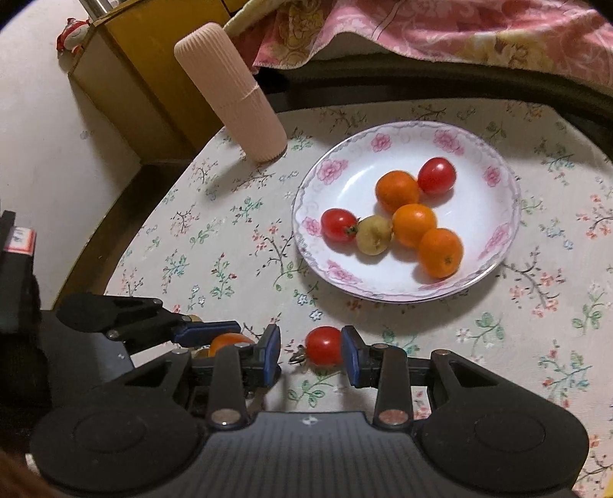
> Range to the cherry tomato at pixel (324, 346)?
18.0 centimeters
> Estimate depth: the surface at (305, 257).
20.5 centimeters
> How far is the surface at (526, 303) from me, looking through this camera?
15.4 centimeters
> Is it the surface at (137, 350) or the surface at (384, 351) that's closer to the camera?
The surface at (384, 351)
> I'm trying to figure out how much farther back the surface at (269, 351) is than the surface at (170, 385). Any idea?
4.2 centimeters
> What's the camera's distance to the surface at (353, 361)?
10.1 centimeters
